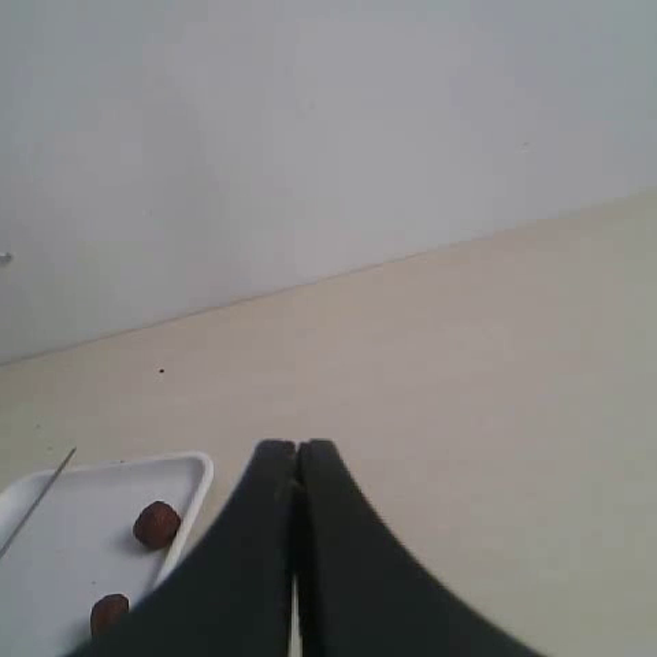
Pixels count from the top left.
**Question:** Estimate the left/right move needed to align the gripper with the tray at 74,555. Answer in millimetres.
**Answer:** Left by 140 mm.

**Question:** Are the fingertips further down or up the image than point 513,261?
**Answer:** Down.

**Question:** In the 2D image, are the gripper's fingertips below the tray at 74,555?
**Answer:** No.

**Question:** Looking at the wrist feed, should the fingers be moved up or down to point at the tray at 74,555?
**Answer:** Down.

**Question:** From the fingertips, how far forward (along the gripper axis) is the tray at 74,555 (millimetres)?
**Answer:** 261 mm.

